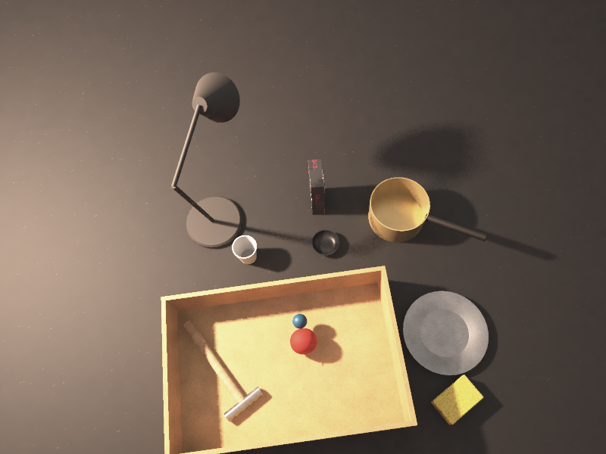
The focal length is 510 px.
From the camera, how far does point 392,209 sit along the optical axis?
155.3 centimetres

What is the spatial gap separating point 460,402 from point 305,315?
460 mm

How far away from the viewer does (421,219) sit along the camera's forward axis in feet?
5.038

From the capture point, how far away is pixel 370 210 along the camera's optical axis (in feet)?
4.860

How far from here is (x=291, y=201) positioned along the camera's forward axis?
1.583 meters

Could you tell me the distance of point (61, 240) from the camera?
156.7 cm

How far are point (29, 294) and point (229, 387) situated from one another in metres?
0.665

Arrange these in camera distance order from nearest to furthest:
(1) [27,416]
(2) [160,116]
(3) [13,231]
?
(1) [27,416] → (3) [13,231] → (2) [160,116]

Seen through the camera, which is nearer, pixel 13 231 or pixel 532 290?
pixel 532 290

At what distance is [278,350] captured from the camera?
1406mm

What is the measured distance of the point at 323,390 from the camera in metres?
1.360

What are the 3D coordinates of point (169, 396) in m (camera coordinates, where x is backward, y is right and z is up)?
(-1.270, -0.331, -0.421)

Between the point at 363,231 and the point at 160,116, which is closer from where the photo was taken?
the point at 363,231

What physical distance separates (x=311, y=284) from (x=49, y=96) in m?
1.159

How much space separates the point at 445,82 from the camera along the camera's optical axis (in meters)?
1.731

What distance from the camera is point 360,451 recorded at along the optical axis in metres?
1.301

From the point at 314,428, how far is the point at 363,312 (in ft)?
1.097

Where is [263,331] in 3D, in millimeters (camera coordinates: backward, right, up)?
(-1428, -111, -292)

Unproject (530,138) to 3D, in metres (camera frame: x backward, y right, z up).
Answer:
(-1.632, 0.725, 0.283)

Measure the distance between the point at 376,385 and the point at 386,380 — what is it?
0.095 feet

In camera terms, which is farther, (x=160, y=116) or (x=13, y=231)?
(x=160, y=116)

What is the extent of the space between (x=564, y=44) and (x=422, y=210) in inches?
32.73

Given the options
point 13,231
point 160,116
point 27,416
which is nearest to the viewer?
point 27,416
